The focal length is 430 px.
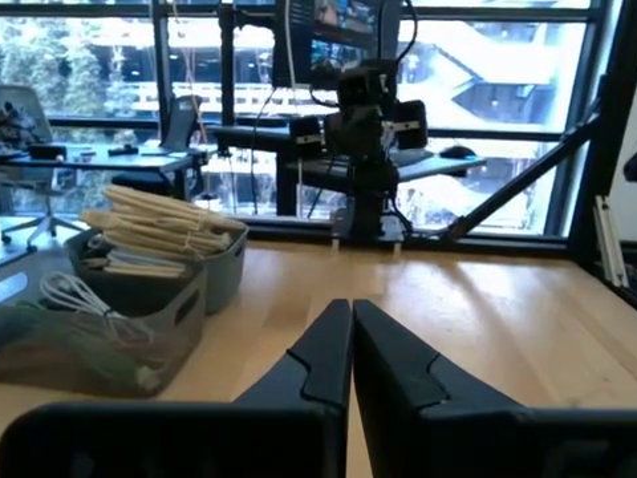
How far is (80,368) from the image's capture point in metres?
0.356

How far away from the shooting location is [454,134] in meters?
3.334

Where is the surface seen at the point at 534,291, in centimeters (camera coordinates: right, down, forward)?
(30.2, 7.4, 60.7)

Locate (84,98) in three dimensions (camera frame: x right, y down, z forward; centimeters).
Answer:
(-188.4, -112.4, 338.6)

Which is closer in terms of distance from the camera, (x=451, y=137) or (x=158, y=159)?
(x=158, y=159)

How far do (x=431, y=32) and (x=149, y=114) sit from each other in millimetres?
2248

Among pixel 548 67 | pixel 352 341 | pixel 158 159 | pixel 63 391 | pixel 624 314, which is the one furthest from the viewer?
pixel 548 67

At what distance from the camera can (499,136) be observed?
3.311m

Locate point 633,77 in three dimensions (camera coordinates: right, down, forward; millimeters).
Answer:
(462, -236, 637)

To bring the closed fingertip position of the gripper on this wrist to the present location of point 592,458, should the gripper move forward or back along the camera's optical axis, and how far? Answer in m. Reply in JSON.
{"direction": "back", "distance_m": 0.074}

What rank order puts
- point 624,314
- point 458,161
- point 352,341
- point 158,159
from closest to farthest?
1. point 352,341
2. point 624,314
3. point 458,161
4. point 158,159

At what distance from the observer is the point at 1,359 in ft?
1.193

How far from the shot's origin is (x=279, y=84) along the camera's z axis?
122.7cm

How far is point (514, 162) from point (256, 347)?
338.9 cm

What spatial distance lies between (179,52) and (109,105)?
0.733 meters

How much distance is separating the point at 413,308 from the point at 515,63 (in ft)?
10.628

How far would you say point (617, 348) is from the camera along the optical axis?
1.536 feet

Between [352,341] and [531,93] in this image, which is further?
[531,93]

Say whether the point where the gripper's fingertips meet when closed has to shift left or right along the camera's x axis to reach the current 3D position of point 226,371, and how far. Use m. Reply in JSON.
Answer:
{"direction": "left", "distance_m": 0.095}

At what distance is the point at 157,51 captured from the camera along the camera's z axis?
10.468 ft

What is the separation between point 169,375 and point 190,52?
332.8cm

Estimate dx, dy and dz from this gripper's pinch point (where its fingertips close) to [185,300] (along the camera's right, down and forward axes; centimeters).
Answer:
(-13.0, 3.7, 28.2)

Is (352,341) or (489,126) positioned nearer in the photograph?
(352,341)

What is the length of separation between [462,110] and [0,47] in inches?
143.15

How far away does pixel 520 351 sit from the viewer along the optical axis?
456 millimetres

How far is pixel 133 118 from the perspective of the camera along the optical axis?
3.403 meters

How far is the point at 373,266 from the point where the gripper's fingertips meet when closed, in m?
0.577
